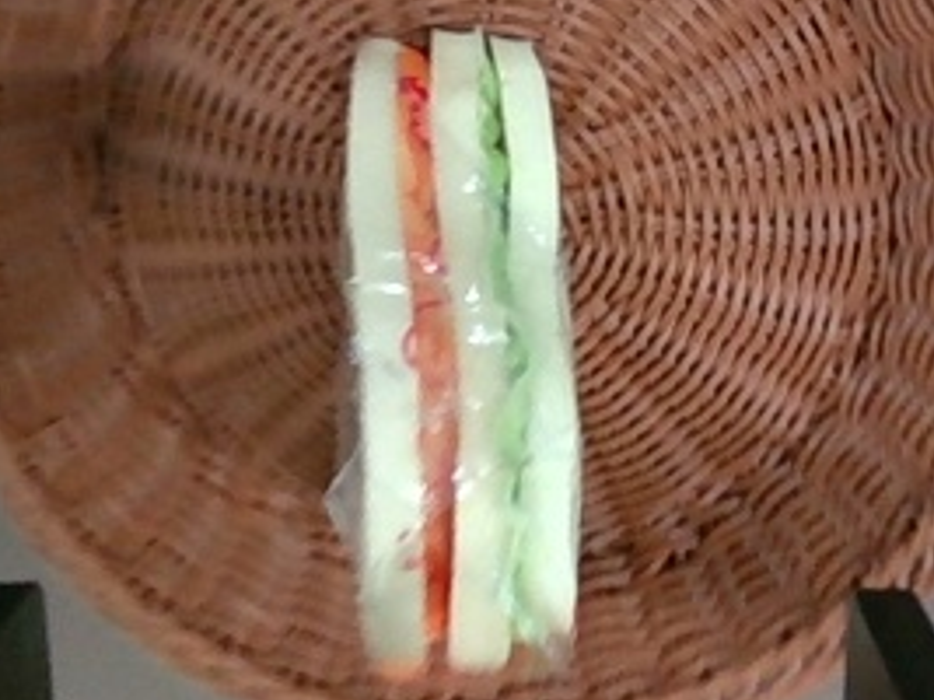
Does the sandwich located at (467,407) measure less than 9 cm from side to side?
Yes.
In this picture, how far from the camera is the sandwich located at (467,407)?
Approx. 29.8 cm.
